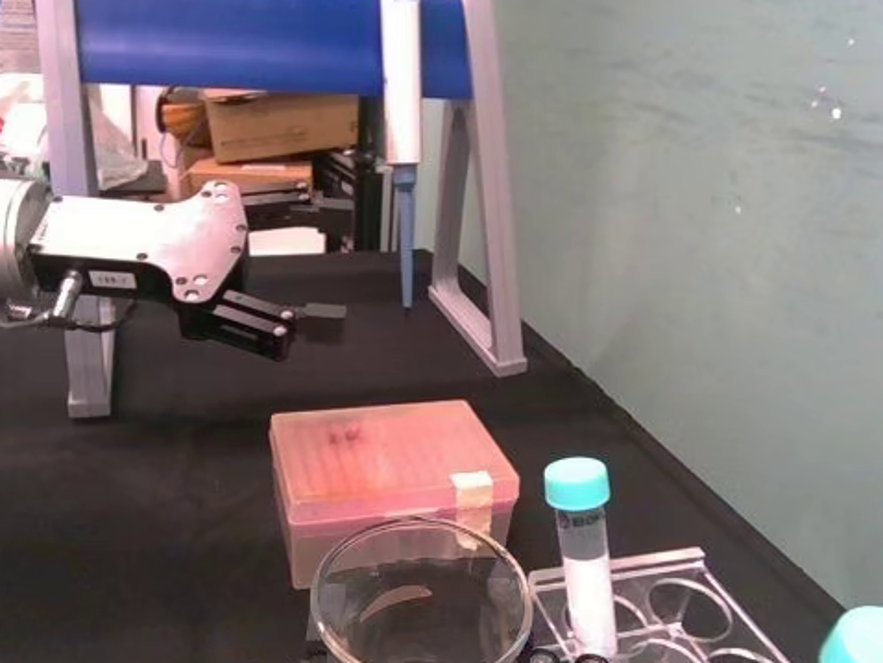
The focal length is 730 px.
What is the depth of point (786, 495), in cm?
74.2
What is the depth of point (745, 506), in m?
0.795
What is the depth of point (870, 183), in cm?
61.9
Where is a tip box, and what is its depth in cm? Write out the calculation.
Location: (387, 481)
Edge pixels: (278, 504), (509, 461)
Apparent size = √((509 − 278)² + (504 − 461)²) = 235 px
Physical size ≈ 12.1 cm
Depth = focal length × physical size / apparent size = 730 × 12.1 / 235 = 37.6 cm
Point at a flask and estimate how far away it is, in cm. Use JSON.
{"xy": [422, 626], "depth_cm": 15.4}
